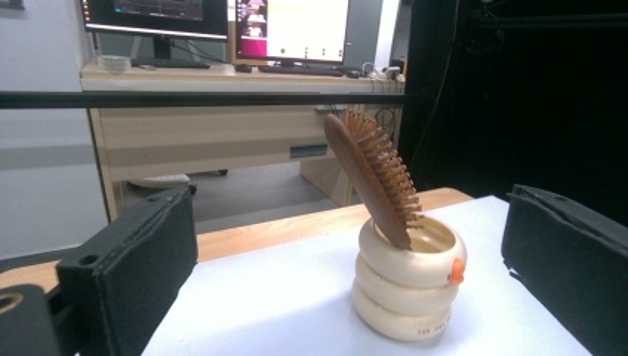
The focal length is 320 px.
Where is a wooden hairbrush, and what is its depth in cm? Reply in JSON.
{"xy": [369, 159], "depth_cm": 24.0}
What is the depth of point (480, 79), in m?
1.423
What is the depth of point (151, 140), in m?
1.294
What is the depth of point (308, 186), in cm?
212.7
